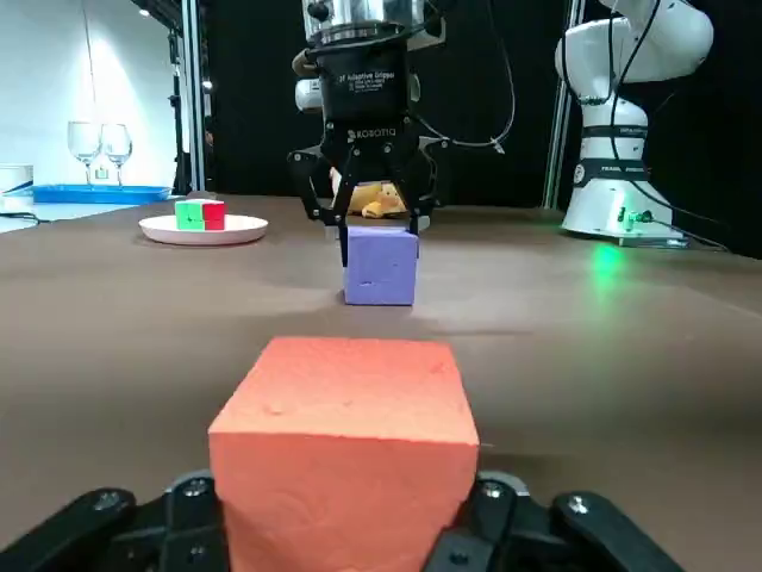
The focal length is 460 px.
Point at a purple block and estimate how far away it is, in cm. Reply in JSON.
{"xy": [382, 268], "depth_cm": 39.4}
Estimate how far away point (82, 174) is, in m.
1.263
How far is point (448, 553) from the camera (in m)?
0.077
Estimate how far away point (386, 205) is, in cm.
104.1
